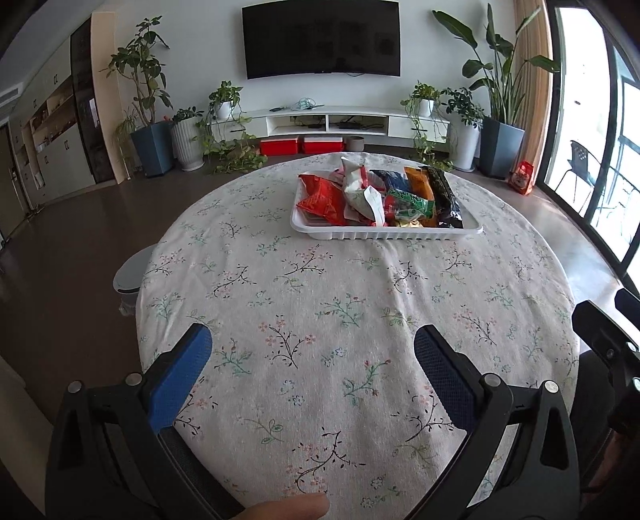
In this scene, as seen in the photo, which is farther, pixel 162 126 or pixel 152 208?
pixel 162 126

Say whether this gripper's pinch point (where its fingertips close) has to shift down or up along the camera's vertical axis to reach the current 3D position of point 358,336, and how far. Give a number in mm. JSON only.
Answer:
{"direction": "down", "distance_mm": 40}

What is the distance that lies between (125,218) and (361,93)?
2.261 m

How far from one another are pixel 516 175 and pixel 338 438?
2.429 meters

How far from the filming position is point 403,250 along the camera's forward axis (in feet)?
1.018

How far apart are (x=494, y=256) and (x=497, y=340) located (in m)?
0.154

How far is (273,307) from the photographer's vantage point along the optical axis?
0.250m

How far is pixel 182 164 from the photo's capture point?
2004mm

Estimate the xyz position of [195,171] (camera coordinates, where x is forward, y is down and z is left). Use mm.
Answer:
(2031, -797, 1087)

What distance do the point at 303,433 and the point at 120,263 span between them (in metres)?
1.502

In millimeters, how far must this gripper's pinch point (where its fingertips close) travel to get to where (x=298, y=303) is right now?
125

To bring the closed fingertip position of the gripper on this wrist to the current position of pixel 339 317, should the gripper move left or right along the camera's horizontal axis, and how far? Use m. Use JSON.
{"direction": "right", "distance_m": 0.027}

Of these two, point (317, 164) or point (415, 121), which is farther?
point (415, 121)

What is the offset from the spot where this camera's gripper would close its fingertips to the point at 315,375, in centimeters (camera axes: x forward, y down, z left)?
(5.9, 6.5, -0.3)

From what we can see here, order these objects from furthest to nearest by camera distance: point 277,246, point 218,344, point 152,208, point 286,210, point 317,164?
1. point 152,208
2. point 317,164
3. point 286,210
4. point 277,246
5. point 218,344

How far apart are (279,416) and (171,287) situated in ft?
0.677

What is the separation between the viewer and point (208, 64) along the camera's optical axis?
5.347ft

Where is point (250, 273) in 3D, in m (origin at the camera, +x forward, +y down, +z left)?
(0.290, 0.021, 0.074)

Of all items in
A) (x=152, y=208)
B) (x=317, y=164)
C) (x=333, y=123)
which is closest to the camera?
(x=317, y=164)

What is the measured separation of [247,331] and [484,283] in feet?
0.935

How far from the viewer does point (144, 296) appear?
25.8 centimetres

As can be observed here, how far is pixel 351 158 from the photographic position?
1.905 feet

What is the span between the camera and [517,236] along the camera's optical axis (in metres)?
0.328

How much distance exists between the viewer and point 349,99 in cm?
189.8

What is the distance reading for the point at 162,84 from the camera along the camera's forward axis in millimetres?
1657

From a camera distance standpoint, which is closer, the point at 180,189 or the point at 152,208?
the point at 152,208

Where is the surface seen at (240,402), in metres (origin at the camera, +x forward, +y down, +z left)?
(0.170, 0.119, 0.058)
